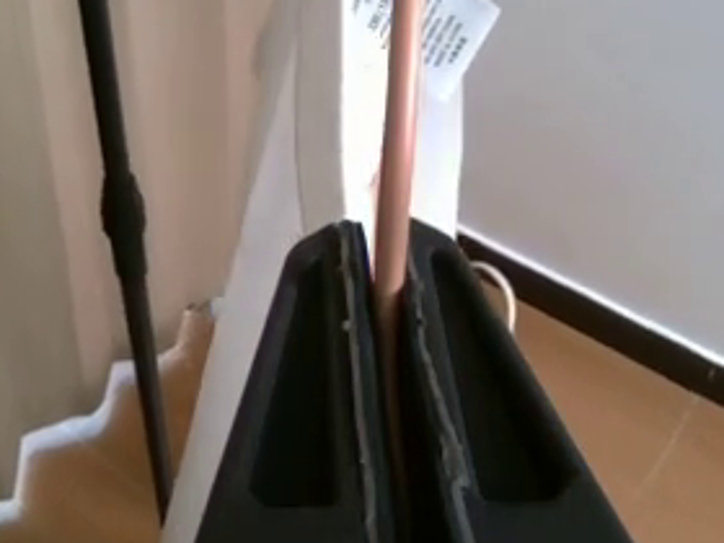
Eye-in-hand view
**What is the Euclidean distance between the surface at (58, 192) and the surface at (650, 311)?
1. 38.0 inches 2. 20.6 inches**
1

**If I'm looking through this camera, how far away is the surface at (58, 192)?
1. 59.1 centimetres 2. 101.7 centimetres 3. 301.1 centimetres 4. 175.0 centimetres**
2

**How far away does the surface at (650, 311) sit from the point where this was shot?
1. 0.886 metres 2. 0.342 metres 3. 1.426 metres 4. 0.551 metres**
3

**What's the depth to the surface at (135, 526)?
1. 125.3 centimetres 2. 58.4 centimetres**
1

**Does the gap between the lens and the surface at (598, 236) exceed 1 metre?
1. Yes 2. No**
1

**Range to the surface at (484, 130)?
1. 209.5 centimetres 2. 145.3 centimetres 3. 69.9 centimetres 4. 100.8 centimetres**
2

